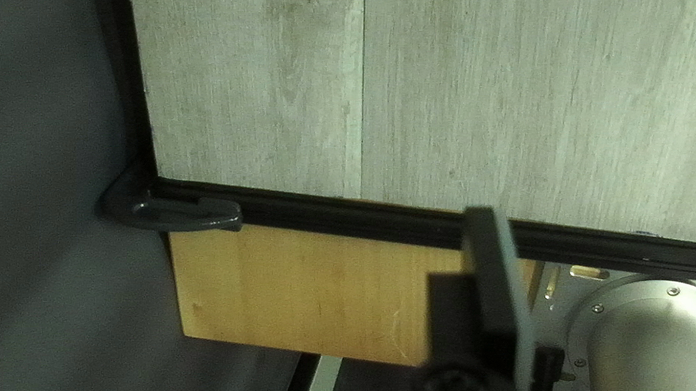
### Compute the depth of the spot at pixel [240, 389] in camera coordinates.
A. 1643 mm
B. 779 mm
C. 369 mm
B.

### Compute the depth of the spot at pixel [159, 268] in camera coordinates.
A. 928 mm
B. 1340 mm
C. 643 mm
C.

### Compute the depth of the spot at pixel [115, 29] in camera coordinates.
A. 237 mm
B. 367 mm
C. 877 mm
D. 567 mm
D.

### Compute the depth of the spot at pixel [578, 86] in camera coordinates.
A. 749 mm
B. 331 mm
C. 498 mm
C.

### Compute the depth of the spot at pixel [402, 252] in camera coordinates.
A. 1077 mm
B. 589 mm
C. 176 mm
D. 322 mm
B.

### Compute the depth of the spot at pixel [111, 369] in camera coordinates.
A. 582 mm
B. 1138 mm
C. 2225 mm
A.

